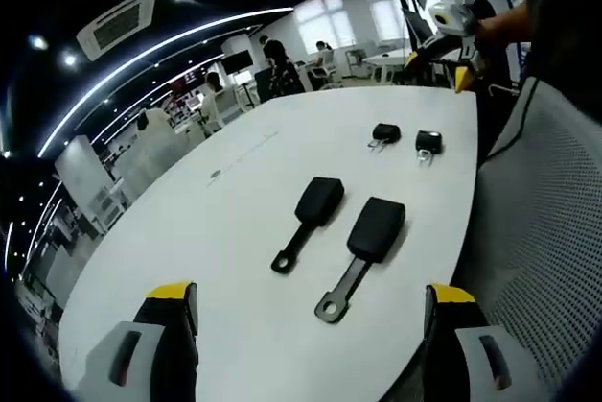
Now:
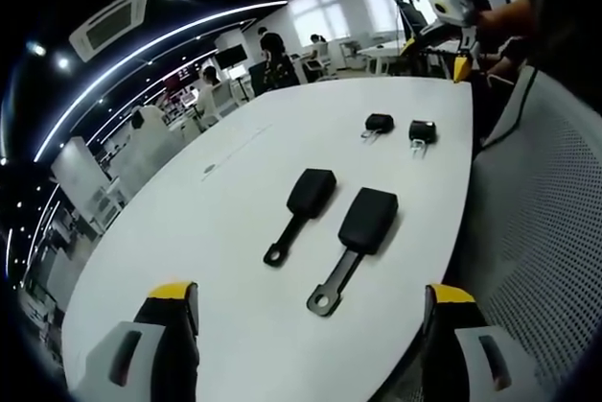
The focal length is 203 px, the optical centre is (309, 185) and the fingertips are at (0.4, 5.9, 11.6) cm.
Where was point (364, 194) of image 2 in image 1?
[372, 203]
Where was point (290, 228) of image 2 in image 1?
[298, 236]
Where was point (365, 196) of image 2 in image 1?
[373, 205]
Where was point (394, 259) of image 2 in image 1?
[401, 267]
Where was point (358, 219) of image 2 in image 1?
[367, 228]
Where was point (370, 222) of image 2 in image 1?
[378, 230]
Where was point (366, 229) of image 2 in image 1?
[374, 237]
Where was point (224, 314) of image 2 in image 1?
[229, 318]
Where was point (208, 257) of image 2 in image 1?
[212, 262]
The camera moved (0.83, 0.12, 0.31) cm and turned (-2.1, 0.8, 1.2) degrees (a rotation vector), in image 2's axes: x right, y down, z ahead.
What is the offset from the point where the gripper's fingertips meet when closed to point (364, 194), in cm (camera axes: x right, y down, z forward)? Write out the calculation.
In image 1: (372, 203)
Lens distortion: small
Corrected for the turn = (372, 203) rotated by (2.1, -0.8, -1.2) degrees = (369, 194)
Parallax in x = 369 - 364 = 5 px, too small to triangulate
Estimated depth ~ 24.1 cm
Right of the camera ~ 6.7 cm
Down from the camera ~ 1.0 cm
Offset = (right, down, depth) - fingertips = (6.7, 1.0, 24.1) - (0.4, 5.9, 11.6) = (6.3, -4.9, 12.5) cm
Would closing now pinch that exact spot? no
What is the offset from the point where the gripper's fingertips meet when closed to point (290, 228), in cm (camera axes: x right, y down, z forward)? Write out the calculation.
In image 1: (298, 236)
Lens distortion: small
Corrected for the turn = (298, 236) rotated by (2.1, -0.8, -1.2) degrees = (296, 228)
Parallax in x = 296 - 290 = 6 px, too small to triangulate
Estimated depth ~ 27.2 cm
Right of the camera = (x - centre x) * depth / focal length = (290 - 309) * 27.2 / 203 = -2.5 cm
Down from the camera = (y - centre y) * depth / focal length = (228 - 185) * 27.2 / 203 = 5.8 cm
Offset = (right, down, depth) - fingertips = (-2.5, 5.8, 27.2) - (0.4, 5.9, 11.6) = (-2.9, -0.1, 15.6) cm
Would closing now pinch that exact spot? no
